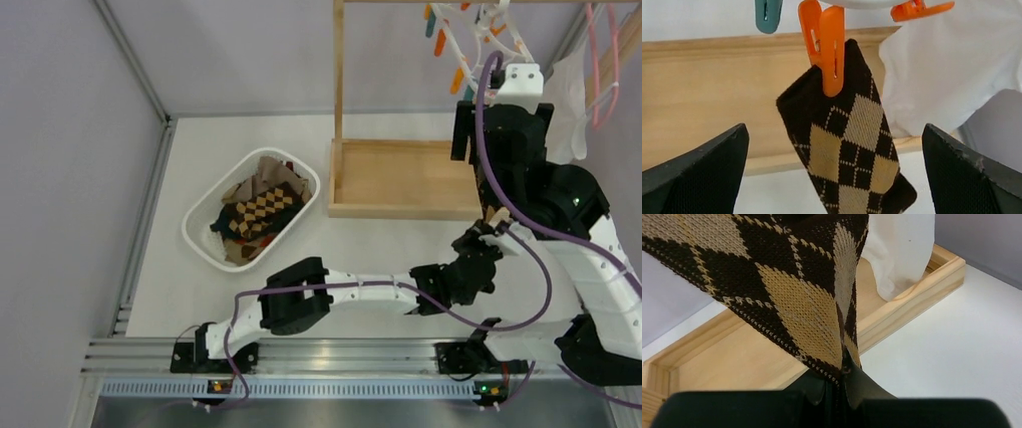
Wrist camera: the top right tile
How far must I push the gripper forward so the fingertips line up with the white cloth at (970,55) (centimetres)?

About 18.6 cm, forward only.

Should you shift left or right to be lined up with the white cloth at (970,55)?

Easy: right.

